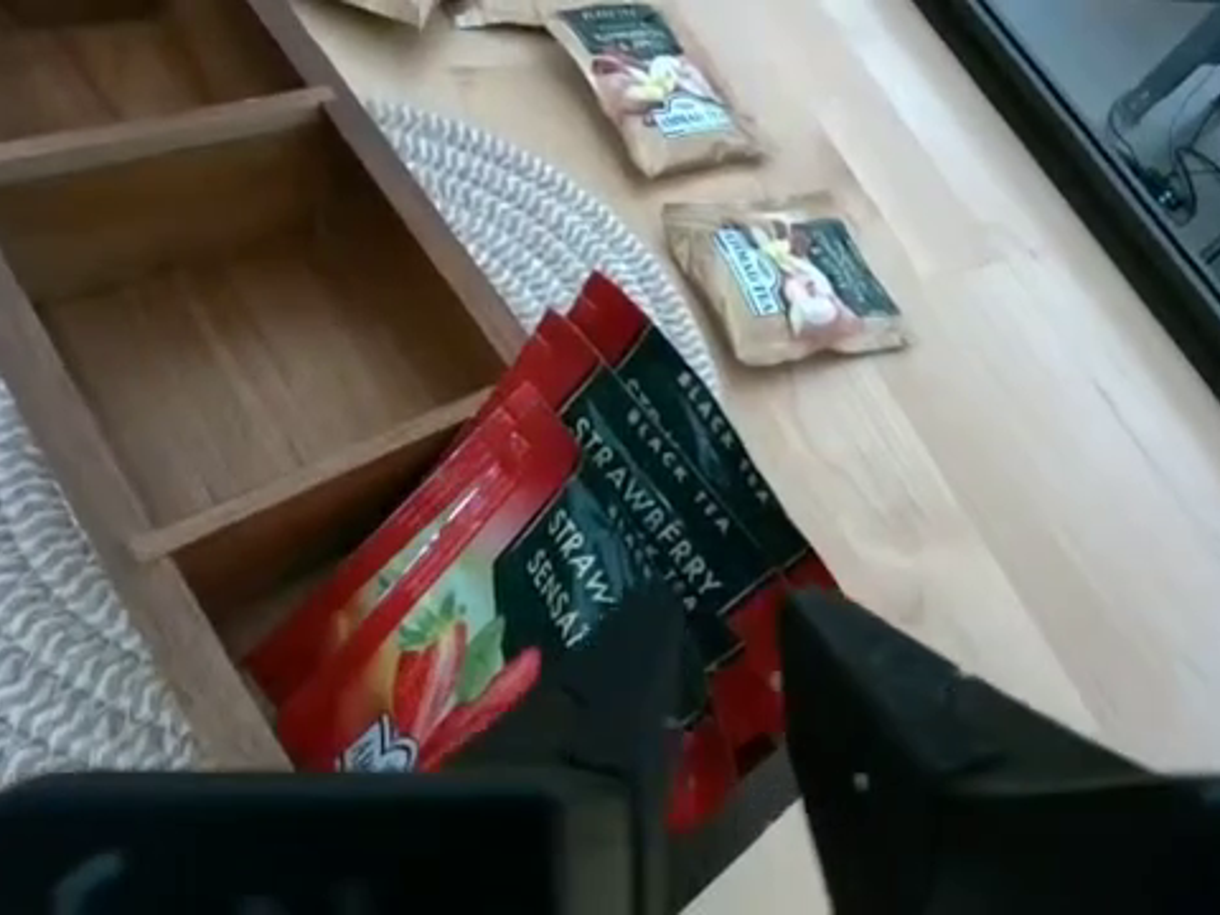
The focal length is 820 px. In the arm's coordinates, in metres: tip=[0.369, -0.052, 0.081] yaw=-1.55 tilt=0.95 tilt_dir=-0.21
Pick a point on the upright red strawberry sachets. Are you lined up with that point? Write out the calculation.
Upright red strawberry sachets: at (529, 598)
Going straight down, the gripper lands at: (696, 629)
Offset right in the picture ≈ -0.021 m
Offset up in the picture ≈ 0.009 m
Picture right, in the arm's axes = (cos(yaw), sin(yaw)) = (cos(-1.55), sin(-1.55)) = (0.021, -1.000)
Picture up, in the arm's axes = (-sin(yaw), cos(yaw)) = (1.000, 0.021)
Move = offset right × picture right + offset up × picture up = -0.021 × (0.021, -1.000) + 0.009 × (1.000, 0.021) = (0.009, 0.021) m
New position = tip + move = (0.369, -0.052) + (0.009, 0.021) = (0.378, -0.031) m
Length of the move = √(0.009² + 0.021²) = 0.023 m
Lined up (within 0.02 m)? 0.023 ≥ 0.02, so no
